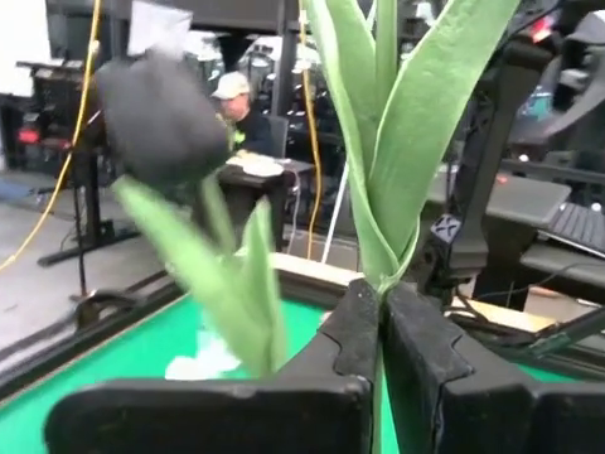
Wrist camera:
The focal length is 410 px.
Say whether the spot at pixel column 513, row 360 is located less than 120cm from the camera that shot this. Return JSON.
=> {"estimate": true}
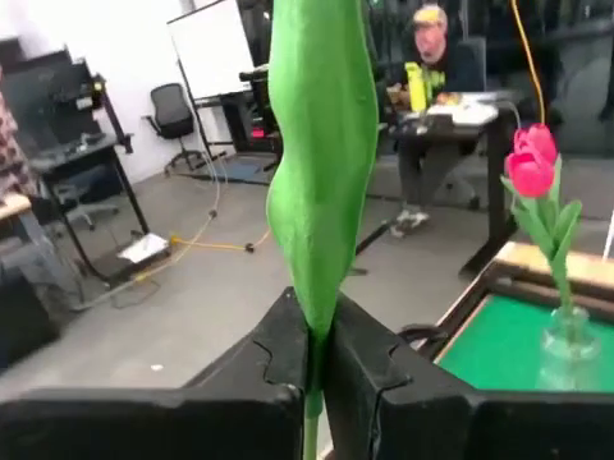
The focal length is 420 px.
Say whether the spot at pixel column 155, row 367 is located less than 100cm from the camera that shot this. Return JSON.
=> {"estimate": false}
